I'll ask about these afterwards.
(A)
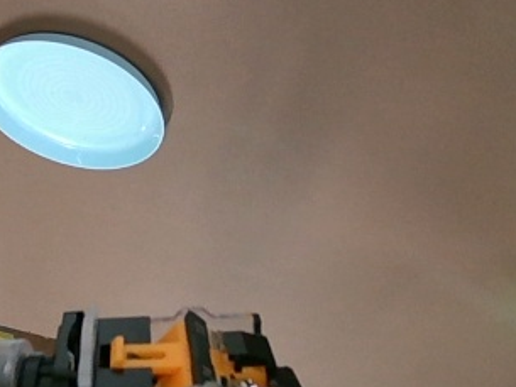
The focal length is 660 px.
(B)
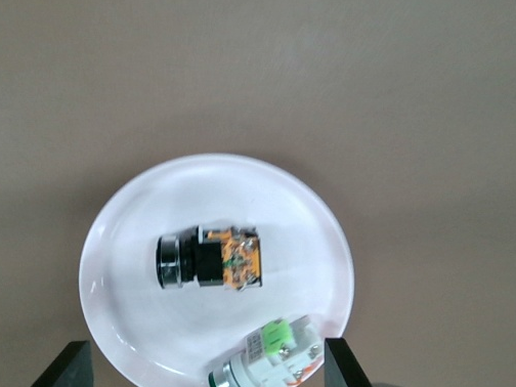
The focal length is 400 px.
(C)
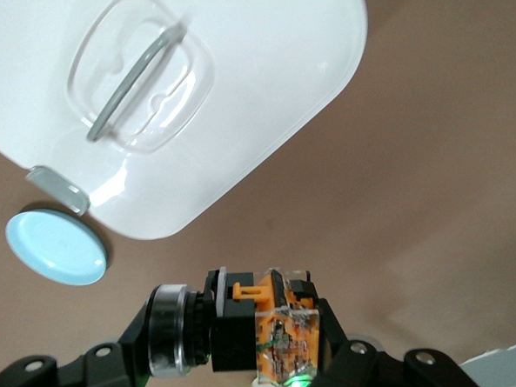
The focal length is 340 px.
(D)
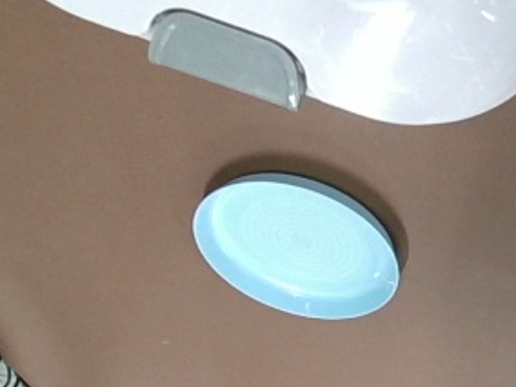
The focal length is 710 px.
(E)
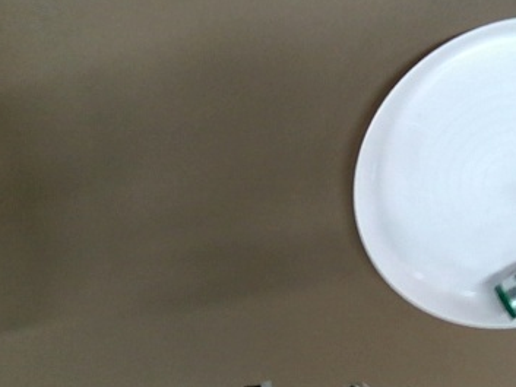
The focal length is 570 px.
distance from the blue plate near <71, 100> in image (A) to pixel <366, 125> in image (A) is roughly 27.5 cm
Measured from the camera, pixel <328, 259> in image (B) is 27.6 cm away.
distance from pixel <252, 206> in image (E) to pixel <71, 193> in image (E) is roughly 11.3 cm
